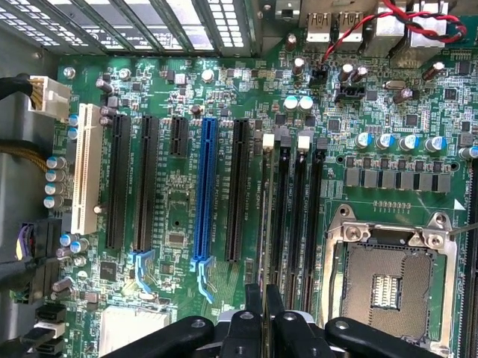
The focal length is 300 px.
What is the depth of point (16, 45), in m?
0.186
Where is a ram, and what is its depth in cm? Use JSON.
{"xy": [263, 239], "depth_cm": 19.0}
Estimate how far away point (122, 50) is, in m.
0.197
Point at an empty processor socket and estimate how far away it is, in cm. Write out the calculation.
Location: (388, 286)
Endpoints: (343, 287), (428, 295)
Apparent span = √((428 − 343)² + (295 − 287)²) = 85 px
Actual span ≈ 5.1 cm
Distance from the camera = focal length × actual span ÷ apparent span = 300 × 5.1 ÷ 85 = 18.0 cm
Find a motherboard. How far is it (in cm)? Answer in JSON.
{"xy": [172, 194], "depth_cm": 19.9}
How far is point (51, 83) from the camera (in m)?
0.188
